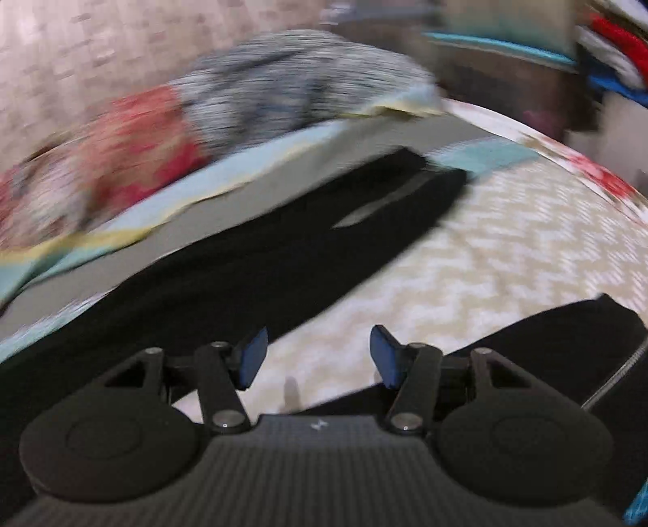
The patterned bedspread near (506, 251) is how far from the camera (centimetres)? 25.4 cm
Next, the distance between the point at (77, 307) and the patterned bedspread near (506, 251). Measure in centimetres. 61.0 cm
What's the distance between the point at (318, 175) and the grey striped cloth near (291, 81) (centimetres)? 31.5 cm
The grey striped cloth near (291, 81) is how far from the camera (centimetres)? 61.0 cm
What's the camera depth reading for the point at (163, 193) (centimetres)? 55.4 cm
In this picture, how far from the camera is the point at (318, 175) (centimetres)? 47.1 cm
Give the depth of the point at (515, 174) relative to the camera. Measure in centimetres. 34.5 cm
